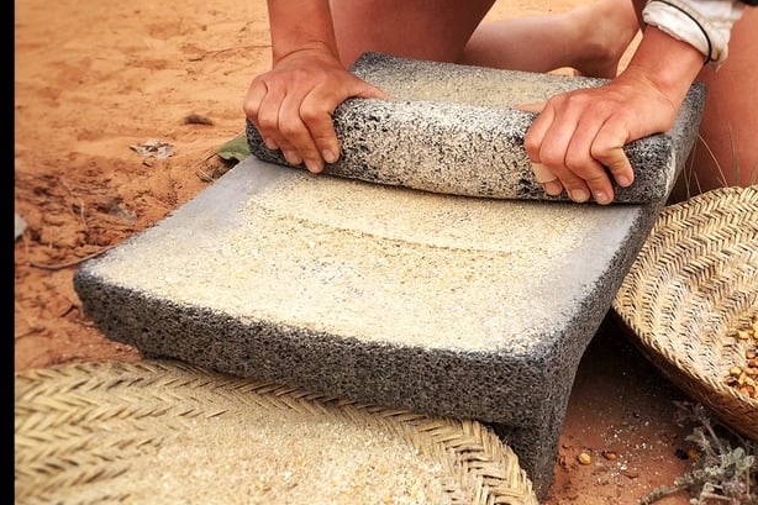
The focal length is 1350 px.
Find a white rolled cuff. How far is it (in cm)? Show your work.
Location: (695, 21)
Opposite edges: (647, 4), (730, 32)
Size in the image = √((730 − 647)² + (32 − 4)²) = 88 px
Physical size ≈ 7.6 cm
Distance from the camera = focal length × physical size / size in the image = 1350 × 7.6 / 88 = 116.6 cm
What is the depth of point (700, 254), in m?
1.405
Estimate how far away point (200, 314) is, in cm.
111.8
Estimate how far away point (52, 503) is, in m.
1.058
